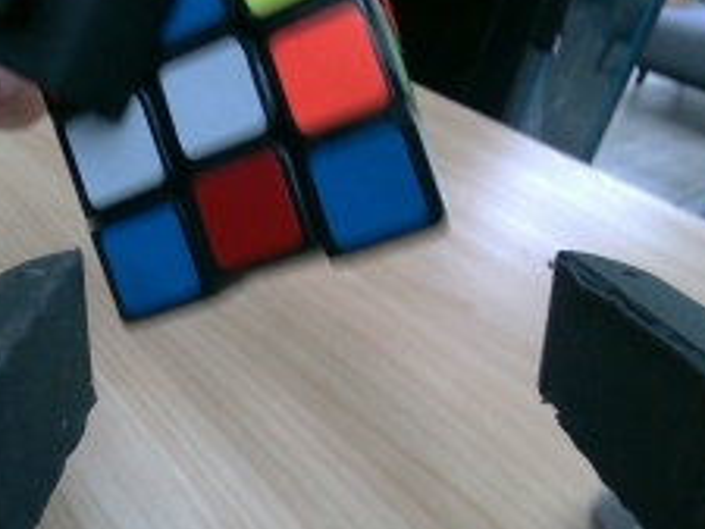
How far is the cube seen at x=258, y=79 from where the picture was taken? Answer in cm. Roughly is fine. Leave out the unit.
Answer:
11
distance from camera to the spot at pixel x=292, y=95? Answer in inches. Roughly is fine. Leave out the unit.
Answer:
4
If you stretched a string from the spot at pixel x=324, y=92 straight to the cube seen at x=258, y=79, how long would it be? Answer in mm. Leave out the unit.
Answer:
11
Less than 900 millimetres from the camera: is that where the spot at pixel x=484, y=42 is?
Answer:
Nope
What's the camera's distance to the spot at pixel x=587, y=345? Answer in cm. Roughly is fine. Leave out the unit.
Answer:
9
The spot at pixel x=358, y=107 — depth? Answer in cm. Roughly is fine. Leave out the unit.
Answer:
11
